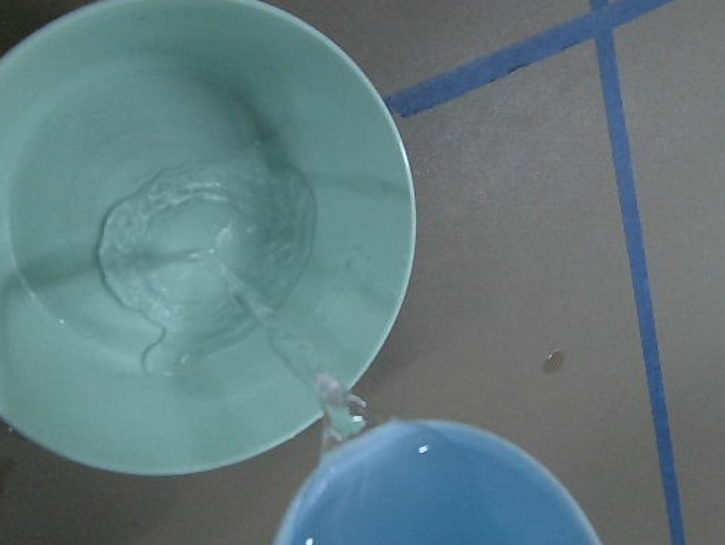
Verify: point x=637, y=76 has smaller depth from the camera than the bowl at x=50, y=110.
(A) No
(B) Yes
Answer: (A) No
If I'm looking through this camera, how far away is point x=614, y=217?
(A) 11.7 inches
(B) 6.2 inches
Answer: (A) 11.7 inches
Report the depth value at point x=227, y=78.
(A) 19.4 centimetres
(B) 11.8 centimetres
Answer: (A) 19.4 centimetres
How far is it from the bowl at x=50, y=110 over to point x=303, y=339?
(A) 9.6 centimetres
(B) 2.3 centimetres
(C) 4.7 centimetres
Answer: (A) 9.6 centimetres
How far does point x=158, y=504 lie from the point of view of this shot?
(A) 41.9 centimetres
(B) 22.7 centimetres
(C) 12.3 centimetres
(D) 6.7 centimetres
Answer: (B) 22.7 centimetres
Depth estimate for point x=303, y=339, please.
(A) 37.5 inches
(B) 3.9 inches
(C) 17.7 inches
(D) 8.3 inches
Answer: (D) 8.3 inches
